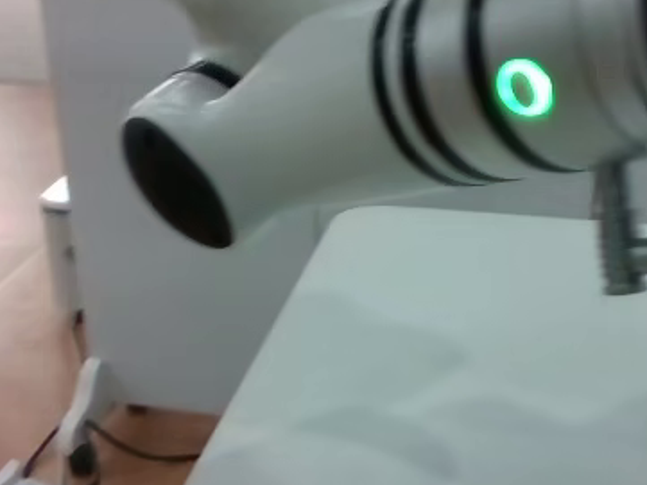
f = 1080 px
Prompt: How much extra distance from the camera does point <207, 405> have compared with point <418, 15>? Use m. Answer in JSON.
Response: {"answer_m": 1.33}

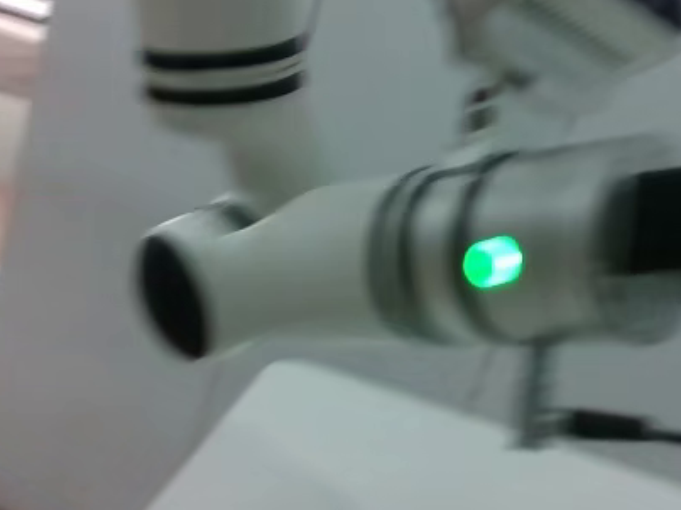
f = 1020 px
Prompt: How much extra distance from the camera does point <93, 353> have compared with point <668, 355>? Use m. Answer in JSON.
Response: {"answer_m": 0.25}

